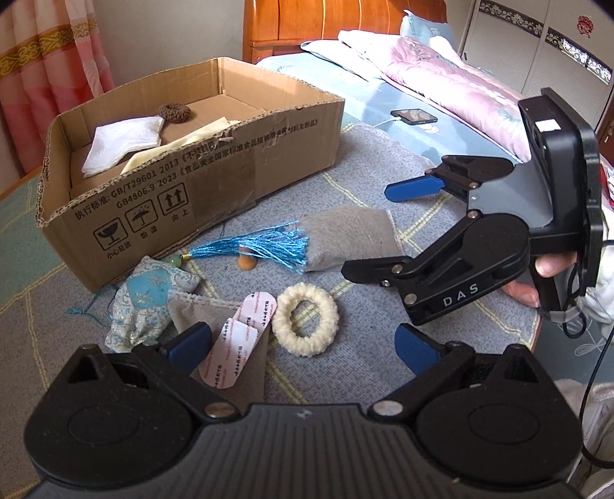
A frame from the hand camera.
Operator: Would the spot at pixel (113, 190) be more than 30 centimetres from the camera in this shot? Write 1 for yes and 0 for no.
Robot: 0
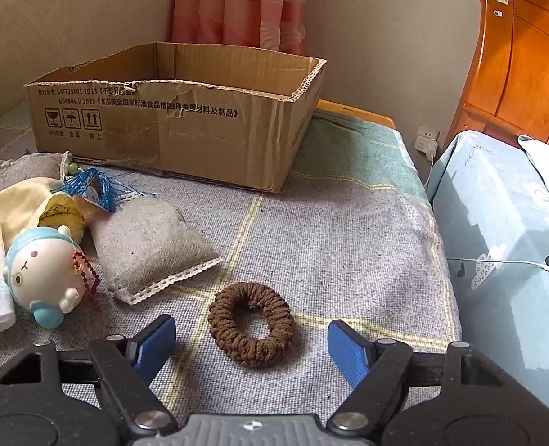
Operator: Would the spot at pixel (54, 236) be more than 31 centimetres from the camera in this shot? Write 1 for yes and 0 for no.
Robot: 0
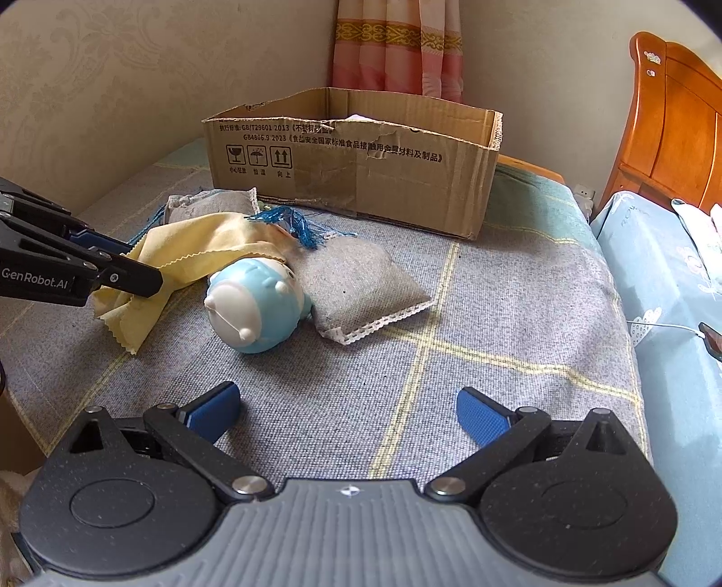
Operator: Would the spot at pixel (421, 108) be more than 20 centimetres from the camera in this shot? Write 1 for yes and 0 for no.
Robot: 1
